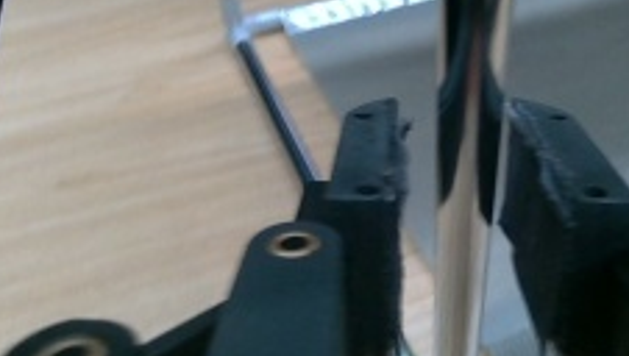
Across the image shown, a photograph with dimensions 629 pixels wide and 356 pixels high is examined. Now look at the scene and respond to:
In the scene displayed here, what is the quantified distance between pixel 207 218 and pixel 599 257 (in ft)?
0.651

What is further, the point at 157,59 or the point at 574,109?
the point at 157,59

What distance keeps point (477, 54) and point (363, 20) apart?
0.977 ft

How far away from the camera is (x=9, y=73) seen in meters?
0.355

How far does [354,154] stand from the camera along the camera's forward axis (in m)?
0.089

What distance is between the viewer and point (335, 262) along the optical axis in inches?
2.76

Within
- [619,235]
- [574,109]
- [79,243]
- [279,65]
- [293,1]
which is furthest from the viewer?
[293,1]

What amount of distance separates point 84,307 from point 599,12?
0.313 m

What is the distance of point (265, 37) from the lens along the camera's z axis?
358 mm

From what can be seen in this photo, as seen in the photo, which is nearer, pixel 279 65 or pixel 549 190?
pixel 549 190

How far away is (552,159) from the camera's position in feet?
0.268

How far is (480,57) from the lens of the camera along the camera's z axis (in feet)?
0.238

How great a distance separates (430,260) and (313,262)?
162mm

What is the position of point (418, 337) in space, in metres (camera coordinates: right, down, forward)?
(0.035, 0.053, 0.204)

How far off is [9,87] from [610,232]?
0.341 meters

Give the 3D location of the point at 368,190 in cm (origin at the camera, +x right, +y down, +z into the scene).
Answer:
(0.7, 0.2, 8.1)

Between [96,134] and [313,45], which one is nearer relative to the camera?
[96,134]

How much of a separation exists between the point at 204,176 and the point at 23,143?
0.317 ft

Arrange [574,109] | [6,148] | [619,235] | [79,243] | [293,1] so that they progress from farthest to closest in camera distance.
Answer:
[293,1], [6,148], [574,109], [79,243], [619,235]

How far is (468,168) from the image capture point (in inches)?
3.22

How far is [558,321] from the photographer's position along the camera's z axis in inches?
3.03

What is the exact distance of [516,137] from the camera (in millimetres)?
92

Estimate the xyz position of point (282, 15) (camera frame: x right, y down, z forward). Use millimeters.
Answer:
(-19, -100, 371)
